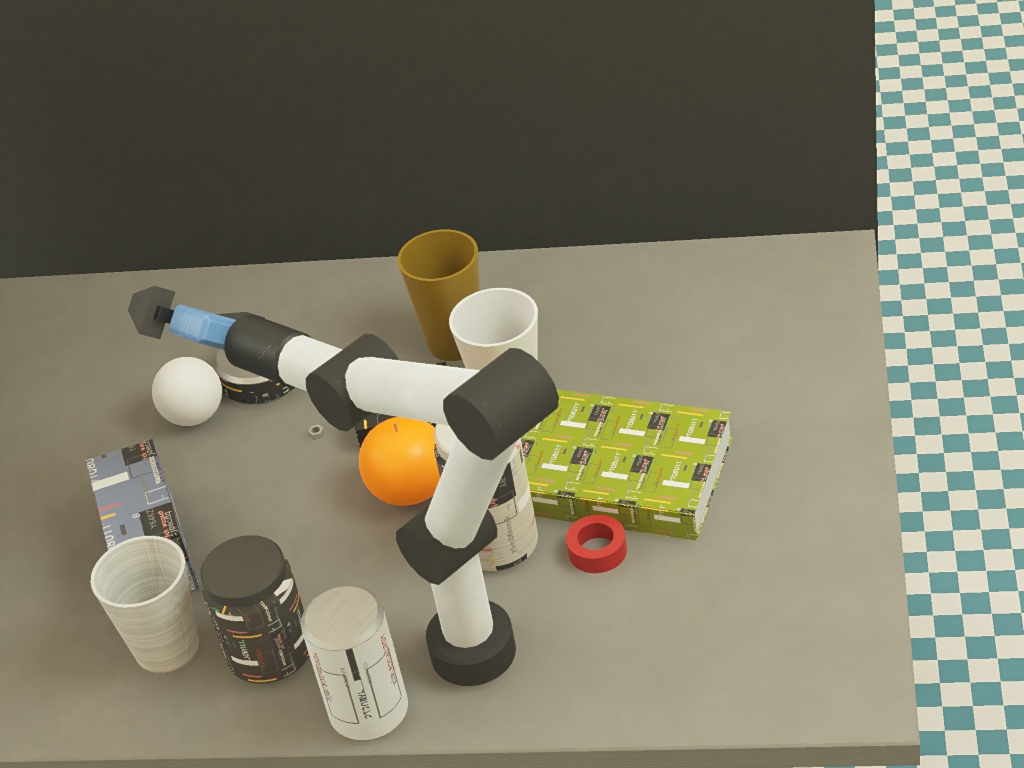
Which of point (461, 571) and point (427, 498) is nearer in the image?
point (461, 571)

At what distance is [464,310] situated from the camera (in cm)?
187.0

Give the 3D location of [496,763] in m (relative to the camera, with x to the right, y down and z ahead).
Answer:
(-0.013, 0.306, 1.606)

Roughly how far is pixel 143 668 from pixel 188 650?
0.044 meters

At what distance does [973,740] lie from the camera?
2.375 metres

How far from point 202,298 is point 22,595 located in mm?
416

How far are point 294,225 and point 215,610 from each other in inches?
28.63

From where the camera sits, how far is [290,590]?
5.365 ft

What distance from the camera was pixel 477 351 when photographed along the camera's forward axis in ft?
5.985

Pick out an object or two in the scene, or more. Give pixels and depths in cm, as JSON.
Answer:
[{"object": "cup", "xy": [439, 283], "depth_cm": 187.2}, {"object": "ball", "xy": [186, 391], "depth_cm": 188.8}]

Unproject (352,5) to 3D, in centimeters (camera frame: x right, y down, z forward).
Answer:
(-16.4, -38.9, 204.8)

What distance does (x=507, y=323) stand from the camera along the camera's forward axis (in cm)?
189.3

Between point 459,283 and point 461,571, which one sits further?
point 459,283

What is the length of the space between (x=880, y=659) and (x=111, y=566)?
645 mm

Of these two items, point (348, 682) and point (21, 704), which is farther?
point (21, 704)

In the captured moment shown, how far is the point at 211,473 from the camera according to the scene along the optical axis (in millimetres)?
1880

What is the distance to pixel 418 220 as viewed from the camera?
2233 mm

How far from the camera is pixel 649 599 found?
1.691 m
